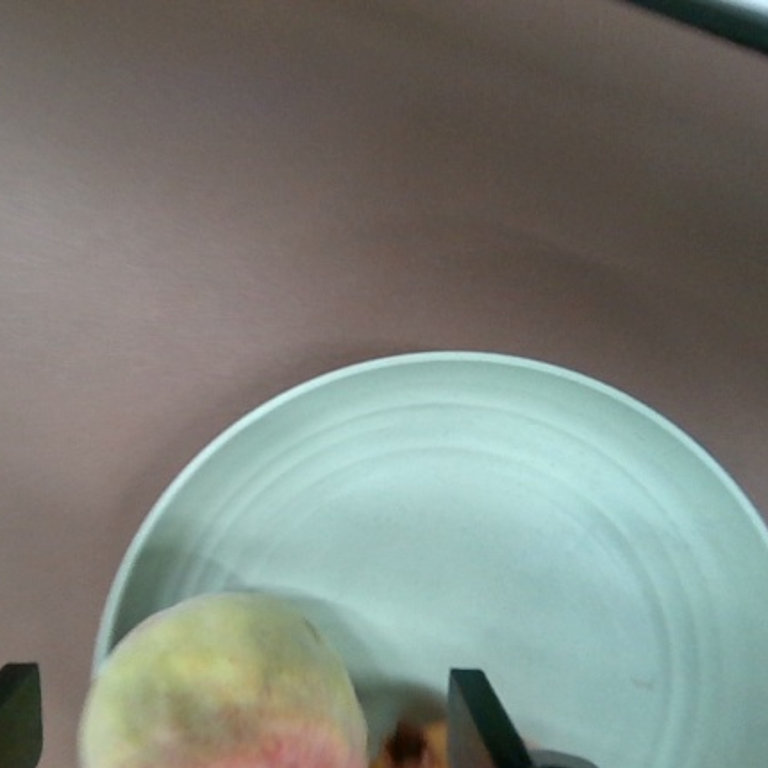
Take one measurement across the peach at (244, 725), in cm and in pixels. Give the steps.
Physical size: about 8.4 cm
Edges: (81, 725), (365, 725)
Size in pixels = 365 - 81 = 284 px
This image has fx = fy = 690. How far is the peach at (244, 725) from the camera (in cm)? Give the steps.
Depth = focal length * physical size / size in pixels = 690 * 8.4 / 284 = 20.4 cm
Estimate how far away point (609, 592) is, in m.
0.238
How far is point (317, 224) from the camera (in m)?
0.242
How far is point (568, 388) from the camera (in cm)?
22.0
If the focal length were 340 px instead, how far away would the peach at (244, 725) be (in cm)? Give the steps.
Depth = focal length * physical size / size in pixels = 340 * 8.4 / 284 = 10.1 cm
